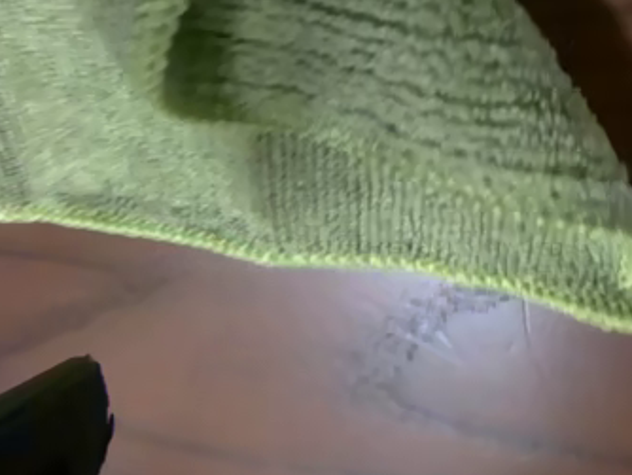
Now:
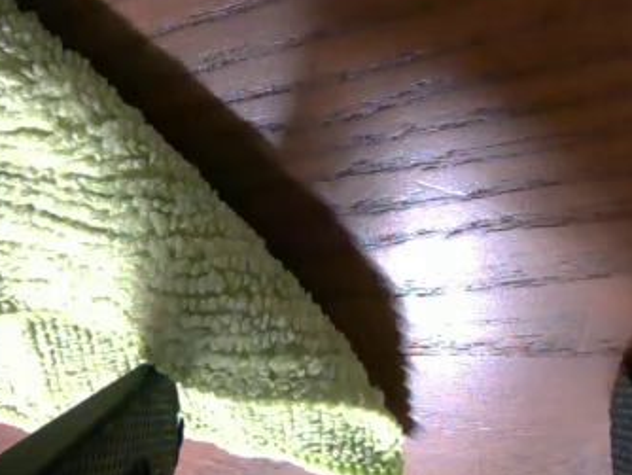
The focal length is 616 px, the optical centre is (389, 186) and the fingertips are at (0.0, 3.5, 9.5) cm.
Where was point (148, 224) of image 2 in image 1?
[446, 22]
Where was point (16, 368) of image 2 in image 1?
[229, 184]
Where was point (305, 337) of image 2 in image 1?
[591, 160]
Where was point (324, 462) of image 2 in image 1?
[560, 296]
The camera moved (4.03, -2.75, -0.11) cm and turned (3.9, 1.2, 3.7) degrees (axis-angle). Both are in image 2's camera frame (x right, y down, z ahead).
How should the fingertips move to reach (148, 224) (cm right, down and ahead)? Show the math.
Same point in image 1: (446, 22)
Lens distortion: small
Corrected for the turn = (446, 22) rotated by (-3.9, -1.2, -3.7) degrees = (423, 64)
Disparity in x = 423 - 148 = 275 px
Pixels from centre = 423 - 389 = 34 px
Depth = (focal length * move right - pixels from centre * move ahead) / disparity = (616 * 4.03 - 34 * (-0.11)) / 275 = (2482.48 - (-3.74)) / 275 = 2486.22 / 275 = 9.0 cm
Right of the camera = (x - centre x) * depth / focal length = (148 - 389) * 9.0 / 616 = -3.5 cm
Down from the camera = (y - centre y) * depth / focal length = (224 - 186) * 9.0 / 616 = 0.6 cm
From the fingertips = (right, down, depth) - fingertips = (-3.5, 0.6, 9.0) - (0.0, 3.5, 9.5) = (-3.5, -2.9, -0.5) cm
If I closed now, would that point be between the fingertips? no
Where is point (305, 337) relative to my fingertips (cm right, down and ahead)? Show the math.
Same point in image 1: (591, 160)
Lens distortion: small
Corrected for the turn = (591, 160) rotated by (-3.9, -1.2, -3.7) degrees = (576, 189)
Disparity in x = 576 - 305 = 271 px
Pixels from centre = 576 - 389 = 187 px
Depth = (focal length * move right - pixels from centre * move ahead) / disparity = (616 * 4.03 - 187 * (-0.11)) / 271 = (2482.48 - (-20.57)) / 271 = 2503.05 / 271 = 9.2 cm
Right of the camera = (x - centre x) * depth / focal length = (305 - 389) * 9.2 / 616 = -1.3 cm
Down from the camera = (y - centre y) * depth / focal length = (337 - 186) * 9.2 / 616 = 2.3 cm
From the fingertips = (right, down, depth) - fingertips = (-1.3, 2.3, 9.2) - (0.0, 3.5, 9.5) = (-1.3, -1.2, -0.3) cm
If I closed now, would that point be between the fingertips? maybe
